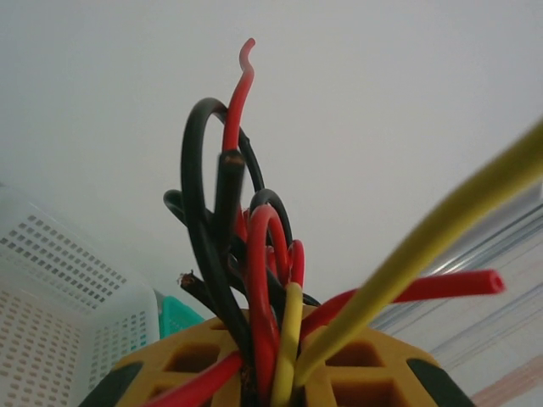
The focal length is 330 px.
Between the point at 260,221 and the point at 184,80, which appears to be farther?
the point at 184,80

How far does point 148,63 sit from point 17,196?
229mm

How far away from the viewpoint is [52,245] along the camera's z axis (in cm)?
43.3

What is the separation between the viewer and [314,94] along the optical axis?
1.727 feet

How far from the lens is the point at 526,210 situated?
0.816m

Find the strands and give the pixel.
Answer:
[255,254]

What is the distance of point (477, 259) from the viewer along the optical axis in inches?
31.59

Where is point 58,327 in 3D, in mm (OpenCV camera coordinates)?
(-288, 174, 450)

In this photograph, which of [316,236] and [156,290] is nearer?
[156,290]

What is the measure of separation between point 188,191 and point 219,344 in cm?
3.4

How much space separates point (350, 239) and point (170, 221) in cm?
39.5

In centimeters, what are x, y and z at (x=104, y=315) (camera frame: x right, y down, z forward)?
(-24.8, 17.4, 49.8)

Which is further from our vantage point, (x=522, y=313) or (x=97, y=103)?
(x=522, y=313)

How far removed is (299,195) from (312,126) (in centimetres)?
13.5

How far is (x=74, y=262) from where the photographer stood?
0.456m

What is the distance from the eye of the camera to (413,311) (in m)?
0.800

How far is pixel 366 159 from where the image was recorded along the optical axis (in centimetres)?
63.0

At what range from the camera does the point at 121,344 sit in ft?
1.503
